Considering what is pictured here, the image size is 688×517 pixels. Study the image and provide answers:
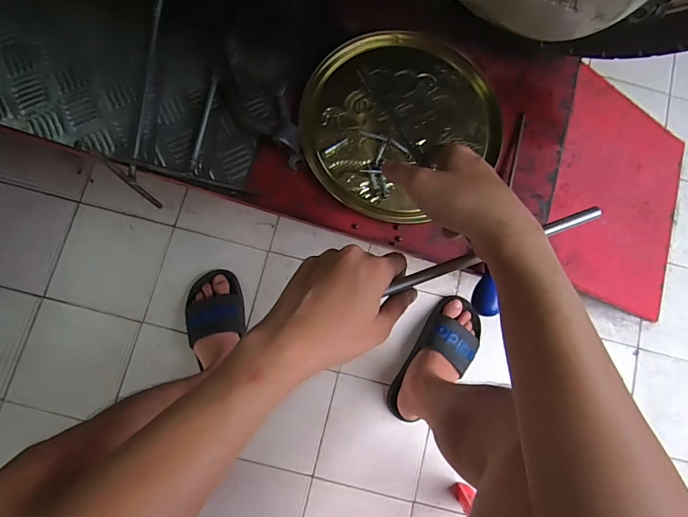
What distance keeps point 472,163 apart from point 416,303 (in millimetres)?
547

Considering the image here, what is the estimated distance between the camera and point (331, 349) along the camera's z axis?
0.897 feet

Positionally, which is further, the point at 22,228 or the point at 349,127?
the point at 22,228

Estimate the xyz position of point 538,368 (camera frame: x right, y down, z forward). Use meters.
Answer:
(0.120, 0.068, 0.245)

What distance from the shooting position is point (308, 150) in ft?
1.668

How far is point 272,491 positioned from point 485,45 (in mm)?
834

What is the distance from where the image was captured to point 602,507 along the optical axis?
21.4cm

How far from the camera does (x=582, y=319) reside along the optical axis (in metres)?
0.240

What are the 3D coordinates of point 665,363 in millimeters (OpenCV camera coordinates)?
(677, 220, 833)

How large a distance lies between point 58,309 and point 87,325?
0.221 feet

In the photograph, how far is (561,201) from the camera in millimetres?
746

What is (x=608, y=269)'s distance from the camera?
803 mm

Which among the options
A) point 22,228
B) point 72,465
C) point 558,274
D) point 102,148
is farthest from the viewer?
point 22,228

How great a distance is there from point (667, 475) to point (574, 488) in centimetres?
5.0

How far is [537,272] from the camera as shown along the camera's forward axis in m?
0.240

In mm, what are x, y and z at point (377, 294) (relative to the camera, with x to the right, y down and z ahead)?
(25, 27, 295)

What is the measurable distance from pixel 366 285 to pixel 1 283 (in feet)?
2.791

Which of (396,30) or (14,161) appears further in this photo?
(14,161)

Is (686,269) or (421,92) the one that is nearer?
(421,92)

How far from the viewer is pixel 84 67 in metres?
0.516

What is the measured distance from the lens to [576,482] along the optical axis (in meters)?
0.224

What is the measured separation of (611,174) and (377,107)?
0.563 meters

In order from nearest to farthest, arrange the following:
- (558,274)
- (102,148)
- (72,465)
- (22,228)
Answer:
(558,274) < (72,465) < (102,148) < (22,228)
